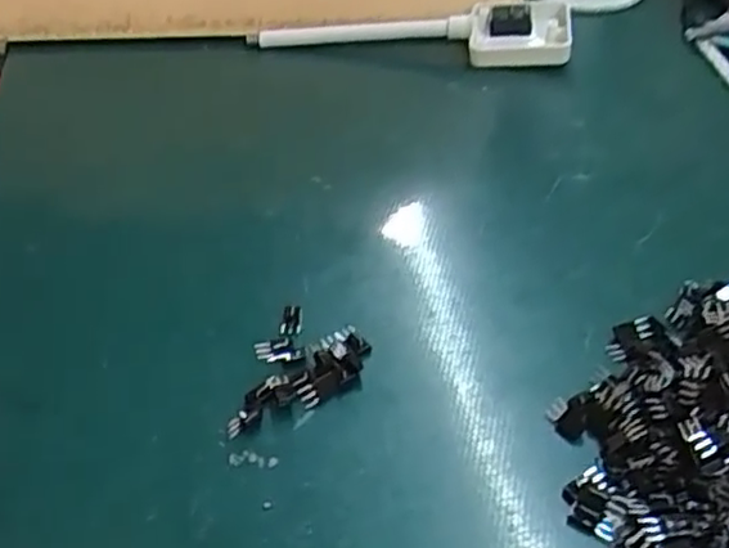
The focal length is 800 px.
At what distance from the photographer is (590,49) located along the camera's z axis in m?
0.406

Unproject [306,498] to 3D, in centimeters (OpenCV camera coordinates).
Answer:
(-1.5, 5.9, 20.9)

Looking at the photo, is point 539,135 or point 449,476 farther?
point 539,135

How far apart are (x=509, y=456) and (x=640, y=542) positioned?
0.133 feet

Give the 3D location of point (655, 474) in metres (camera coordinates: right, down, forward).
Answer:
(0.074, 0.051, 0.207)

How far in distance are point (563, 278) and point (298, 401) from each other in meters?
0.104

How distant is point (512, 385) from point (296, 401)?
6.5 cm

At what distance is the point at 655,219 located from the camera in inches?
11.93

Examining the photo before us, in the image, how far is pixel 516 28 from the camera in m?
0.400

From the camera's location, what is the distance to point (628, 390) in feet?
0.757

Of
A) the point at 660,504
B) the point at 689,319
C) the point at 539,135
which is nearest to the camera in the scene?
the point at 660,504

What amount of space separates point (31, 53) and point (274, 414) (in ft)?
0.914

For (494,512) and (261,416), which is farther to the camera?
(261,416)

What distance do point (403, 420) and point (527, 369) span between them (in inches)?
1.74

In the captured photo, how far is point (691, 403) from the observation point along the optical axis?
0.720ft

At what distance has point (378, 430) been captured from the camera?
0.226 m

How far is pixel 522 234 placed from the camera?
0.295m

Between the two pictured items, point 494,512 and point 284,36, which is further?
point 284,36

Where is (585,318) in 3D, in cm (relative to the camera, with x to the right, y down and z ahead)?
(7.1, 1.4, 26.0)

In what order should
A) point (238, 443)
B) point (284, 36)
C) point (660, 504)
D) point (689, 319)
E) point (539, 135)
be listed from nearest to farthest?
point (660, 504) < point (238, 443) < point (689, 319) < point (539, 135) < point (284, 36)

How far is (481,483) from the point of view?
0.213 m

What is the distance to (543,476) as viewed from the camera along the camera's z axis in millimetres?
217

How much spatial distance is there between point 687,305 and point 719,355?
2.9 cm
